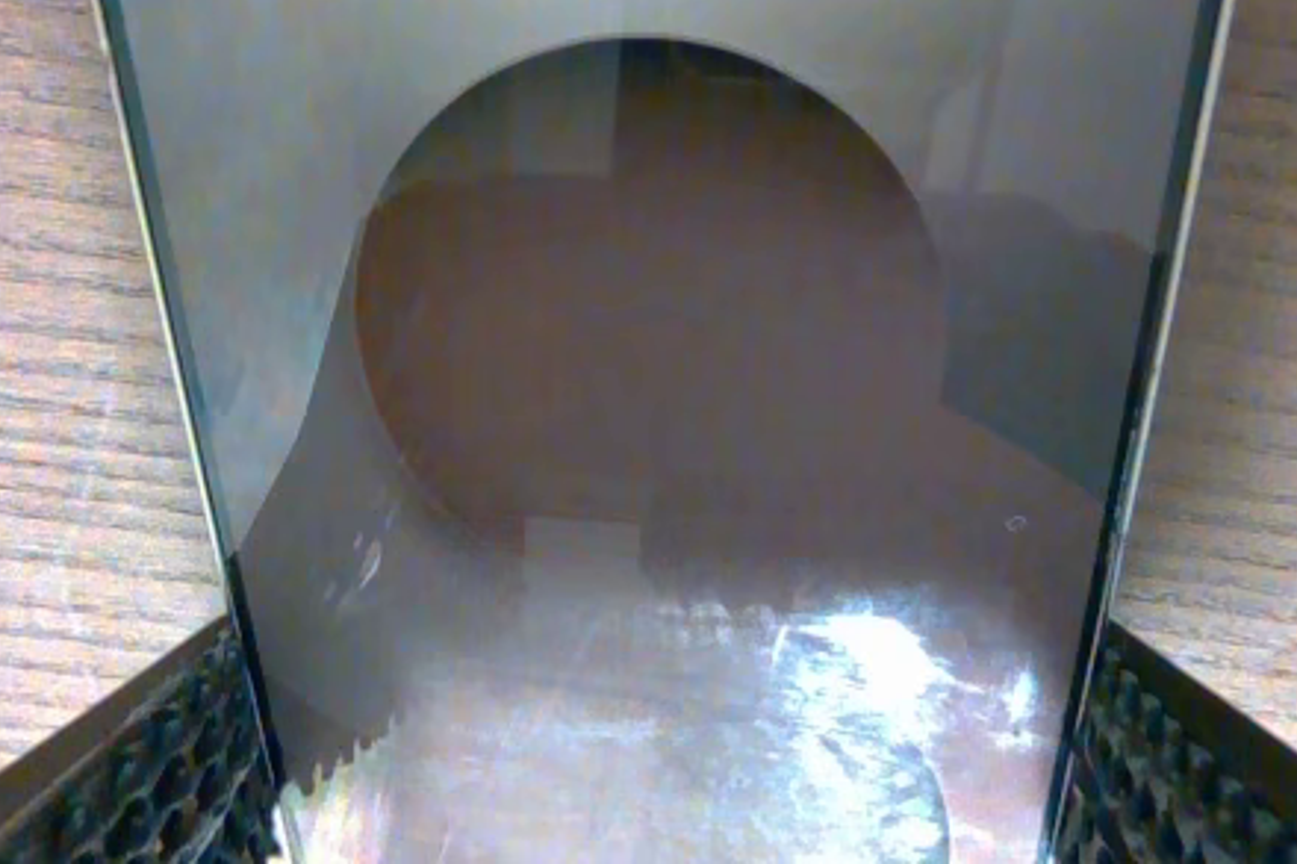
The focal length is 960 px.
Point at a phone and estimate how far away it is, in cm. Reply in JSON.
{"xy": [667, 110], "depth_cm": 7.6}
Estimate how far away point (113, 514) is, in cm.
9.3
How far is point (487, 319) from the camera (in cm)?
8.3
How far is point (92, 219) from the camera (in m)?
0.082
